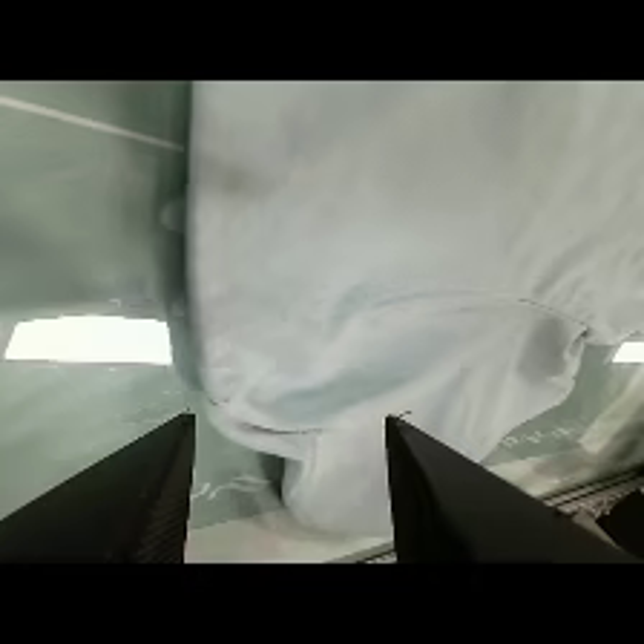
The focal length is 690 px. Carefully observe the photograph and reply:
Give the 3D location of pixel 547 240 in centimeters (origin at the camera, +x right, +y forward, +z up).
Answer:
(11.2, 31.2, 4.2)

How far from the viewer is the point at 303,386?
0.261 m

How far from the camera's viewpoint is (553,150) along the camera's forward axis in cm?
27.3

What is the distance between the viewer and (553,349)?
0.384 meters

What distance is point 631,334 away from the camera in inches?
17.75

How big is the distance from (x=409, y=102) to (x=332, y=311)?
0.248 ft

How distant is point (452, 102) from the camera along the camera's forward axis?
0.727 feet

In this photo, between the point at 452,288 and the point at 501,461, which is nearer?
the point at 452,288

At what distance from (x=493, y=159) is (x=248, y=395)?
12.3 cm

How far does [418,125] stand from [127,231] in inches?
3.90

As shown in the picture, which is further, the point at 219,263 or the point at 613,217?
the point at 613,217

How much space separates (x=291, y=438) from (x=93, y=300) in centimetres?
12.2

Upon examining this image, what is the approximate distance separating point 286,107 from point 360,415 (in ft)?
0.501

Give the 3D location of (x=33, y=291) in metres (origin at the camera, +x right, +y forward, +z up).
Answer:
(-0.066, 0.170, 0.010)

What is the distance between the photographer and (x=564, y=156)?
0.922 ft

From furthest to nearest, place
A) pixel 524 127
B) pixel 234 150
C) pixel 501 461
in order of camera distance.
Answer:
1. pixel 501 461
2. pixel 524 127
3. pixel 234 150

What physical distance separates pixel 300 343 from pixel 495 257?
10.2cm

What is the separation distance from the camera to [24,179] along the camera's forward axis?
0.154m

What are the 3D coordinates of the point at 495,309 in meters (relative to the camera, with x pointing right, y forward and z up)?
(0.090, 0.320, 0.011)

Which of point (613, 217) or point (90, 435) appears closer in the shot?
point (90, 435)

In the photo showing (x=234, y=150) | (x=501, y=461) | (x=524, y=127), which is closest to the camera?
(x=234, y=150)

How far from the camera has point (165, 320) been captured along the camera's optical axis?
0.201 metres

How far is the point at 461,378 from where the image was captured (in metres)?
0.337
